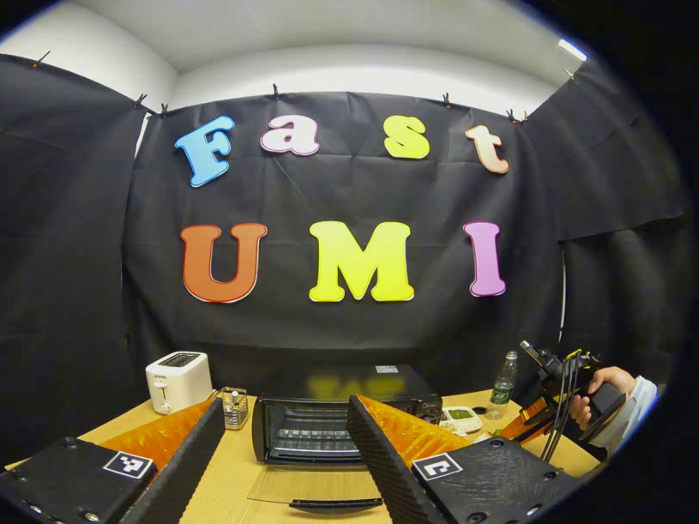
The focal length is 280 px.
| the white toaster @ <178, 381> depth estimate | 48.2 cm. |
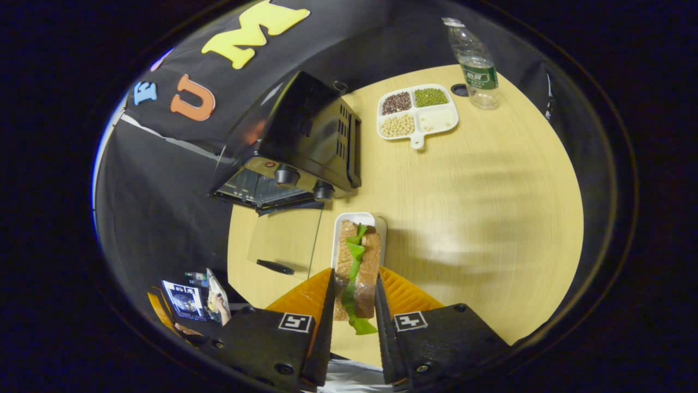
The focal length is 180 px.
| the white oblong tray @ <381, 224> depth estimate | 24.9 cm. |
